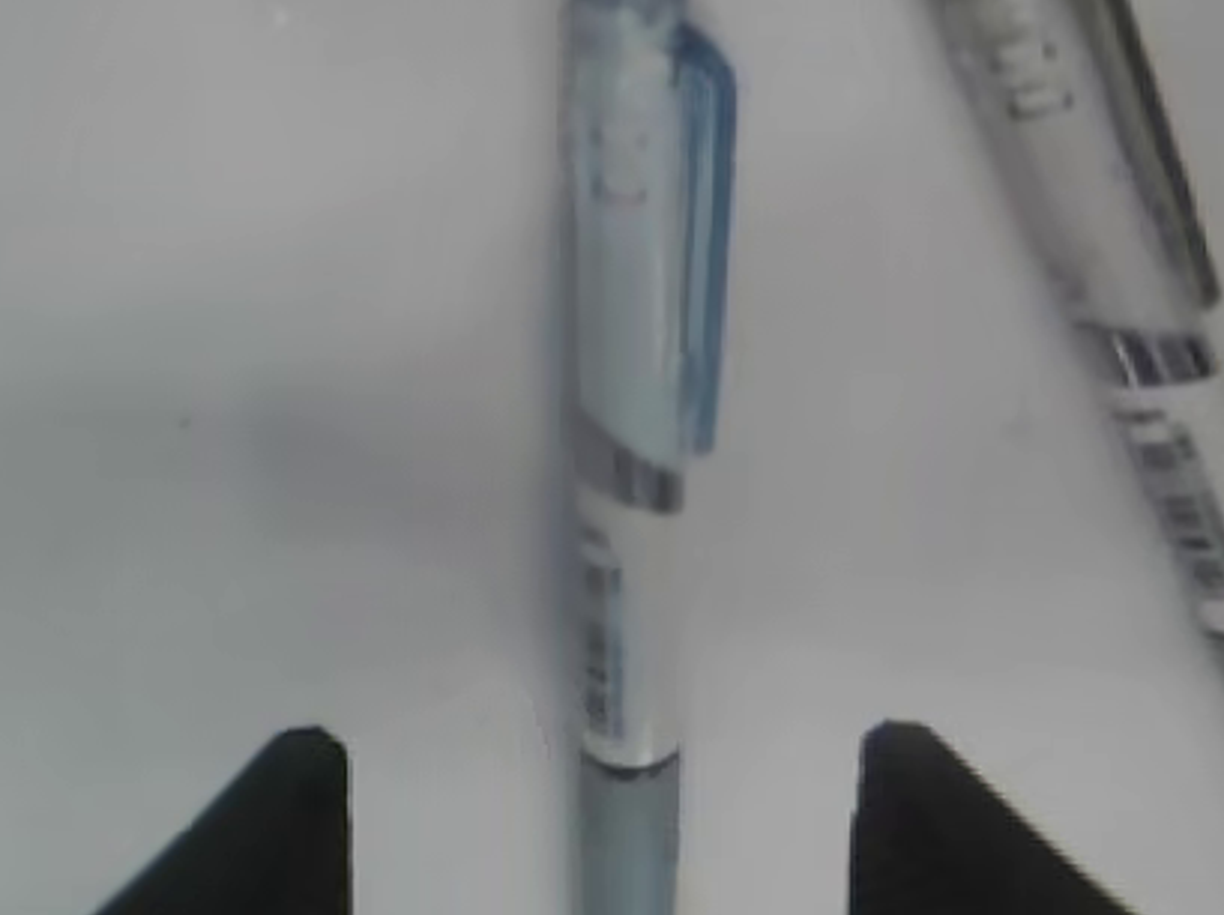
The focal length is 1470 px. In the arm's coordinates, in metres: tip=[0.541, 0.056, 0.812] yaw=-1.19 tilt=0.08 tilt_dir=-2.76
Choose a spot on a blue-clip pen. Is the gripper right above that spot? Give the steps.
Blue-clip pen: pixel (629, 453)
Spot straight below the gripper: (599, 587)
Offset right in the picture ≈ 0.002 m
Offset up in the picture ≈ 0.016 m
Picture right, in the arm's axes = (cos(yaw), sin(yaw)) = (cos(-1.19), sin(-1.19)) = (0.372, -0.928)
Picture up, in the arm's axes = (-sin(yaw), cos(yaw)) = (0.928, 0.372)
Move = offset right × picture right + offset up × picture up = 0.002 × (0.372, -0.928) + 0.016 × (0.928, 0.372) = (0.016, 0.004) m
Target = tip + move = (0.541, 0.056) + (0.016, 0.004) = (0.557, 0.060) m
Length of the move = √(0.016² + 0.004²) = 0.016 m
Lined up (within 0.02 m)? 0.016 < 0.02, so yes
